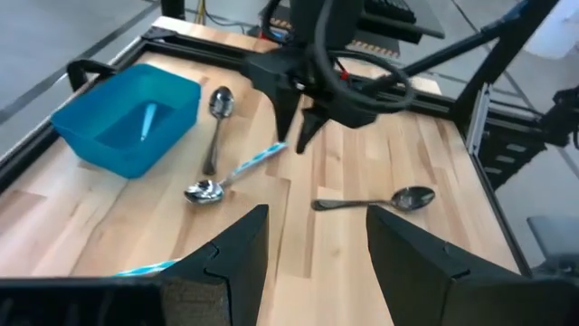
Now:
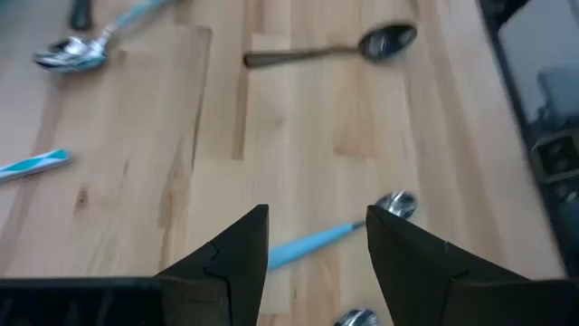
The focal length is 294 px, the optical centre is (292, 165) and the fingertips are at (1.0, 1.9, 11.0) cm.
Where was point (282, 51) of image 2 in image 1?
[338, 200]
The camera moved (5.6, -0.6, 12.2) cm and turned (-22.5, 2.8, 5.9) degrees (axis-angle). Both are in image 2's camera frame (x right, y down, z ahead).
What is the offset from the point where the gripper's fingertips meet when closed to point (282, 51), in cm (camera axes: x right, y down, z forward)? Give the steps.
Match in image 1: (338, 200)
Lens distortion: small
Corrected for the turn = (338, 200) rotated by (22.5, -2.8, -5.9) degrees = (322, 78)
Parallax in x = 322 - 282 = 40 px
Pixels from centre = 322 - 292 = 30 px
Depth = (focal length · move right - pixels from centre · move ahead) / parallax = (294 · 5.6 - 30 · 12.2) / 40 = (1646.4 - 366) / 40 = 1280.4 / 40 = 32.0 cm
Right of the camera = (x - centre x) · depth / focal length = (282 - 292) · 32.0 / 294 = -1.1 cm
Down from the camera = (y - centre y) · depth / focal length = (51 - 165) · 32.0 / 294 = -12.4 cm
From the fingertips = (right, down, depth) - fingertips = (-1.1, -12.4, 32.0) - (1.0, 1.9, 11.0) = (-2.1, -14.3, 21.0) cm
Would the fingertips close on that exact spot? no
